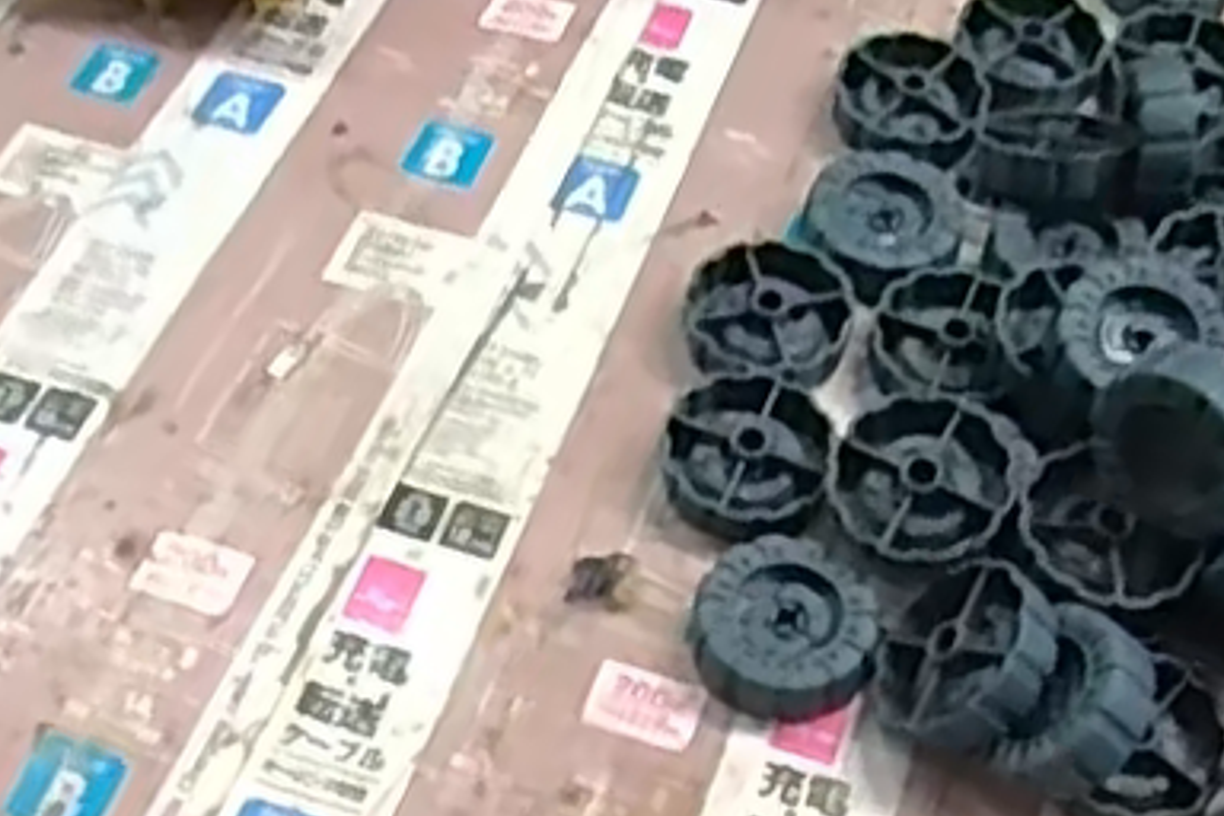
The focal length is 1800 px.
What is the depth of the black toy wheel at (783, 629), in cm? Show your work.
Opposite edges: (685, 630), (880, 629)
Actual size ≈ 4.1 cm
Size in the image = √((880 − 685)² + (630 − 629)²) = 195 px
Depth = focal length × actual size / size in the image = 1800 × 4.1 / 195 = 37.8 cm
